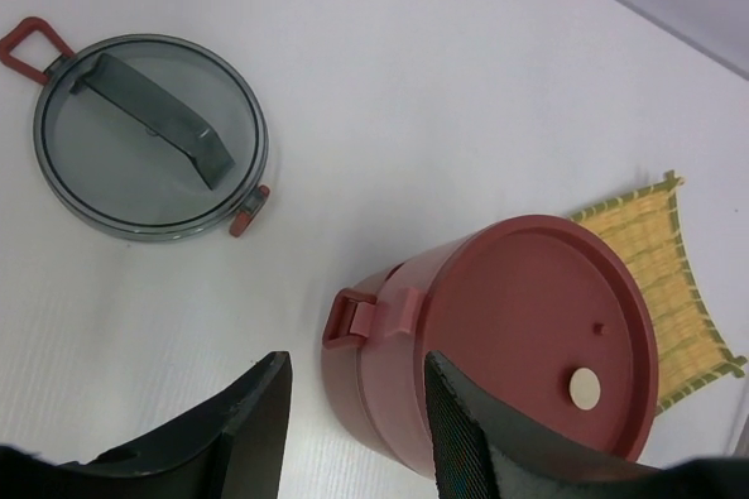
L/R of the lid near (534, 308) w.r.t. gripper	Right
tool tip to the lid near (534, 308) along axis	7.3 cm
